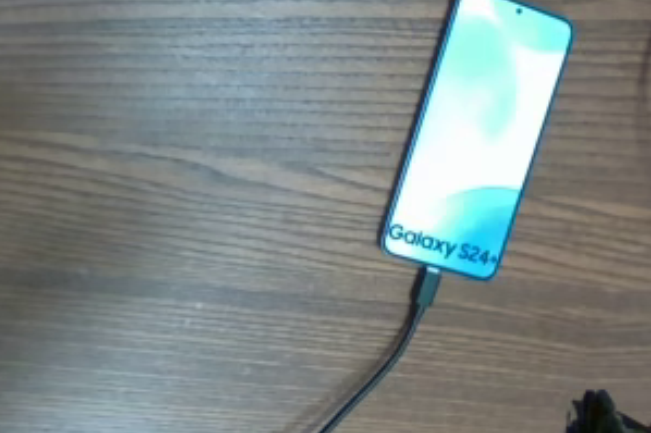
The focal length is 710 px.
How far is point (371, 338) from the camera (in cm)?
41.5
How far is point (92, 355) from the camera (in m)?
0.386
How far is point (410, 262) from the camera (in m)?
0.414
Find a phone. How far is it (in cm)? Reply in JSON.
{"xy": [506, 44], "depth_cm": 39.9}
